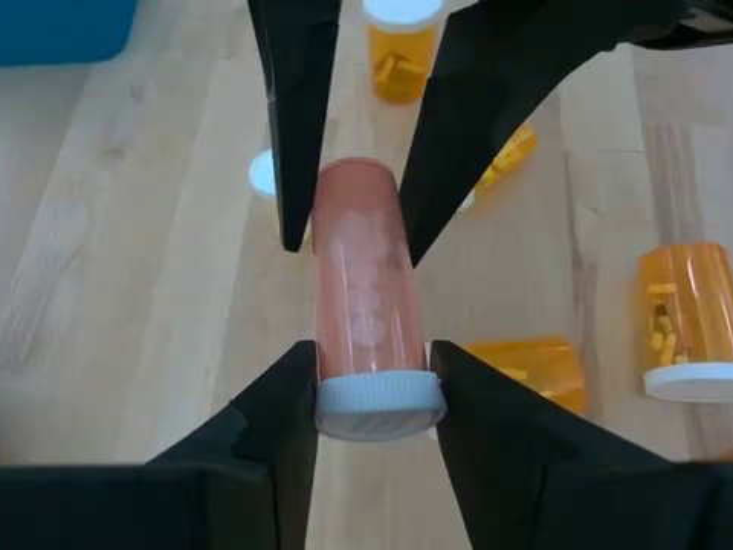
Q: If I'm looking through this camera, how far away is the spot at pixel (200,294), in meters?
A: 0.278 m.
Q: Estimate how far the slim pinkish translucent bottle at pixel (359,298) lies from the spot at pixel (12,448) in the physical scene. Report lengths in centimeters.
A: It comes to 25.5 cm.
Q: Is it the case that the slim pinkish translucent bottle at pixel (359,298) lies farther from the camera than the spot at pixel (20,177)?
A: No
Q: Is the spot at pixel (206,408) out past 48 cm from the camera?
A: No
